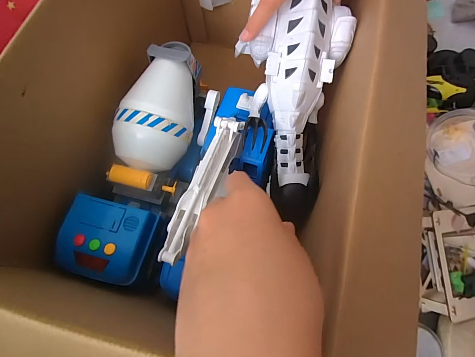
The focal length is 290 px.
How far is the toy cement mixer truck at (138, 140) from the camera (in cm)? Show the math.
Edge pixels: (172, 41), (98, 283)
Actual size ≈ 29.4 cm
Apparent size = √((172 - 98)² + (283 - 41)²) = 253 px
Depth = focal length · actual size / apparent size = 290 · 29.4 / 253 = 33.7 cm
